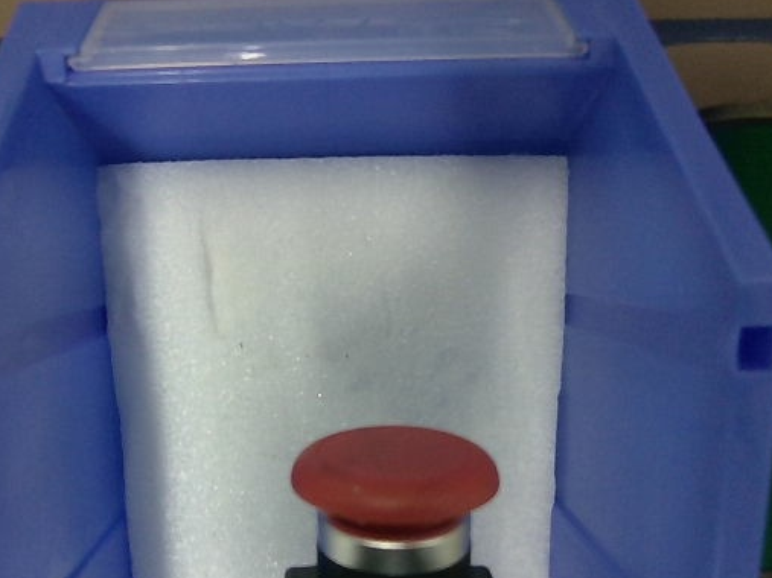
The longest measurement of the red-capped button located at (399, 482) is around 4.1 centimetres.
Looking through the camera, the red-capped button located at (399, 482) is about 13.7 centimetres away.
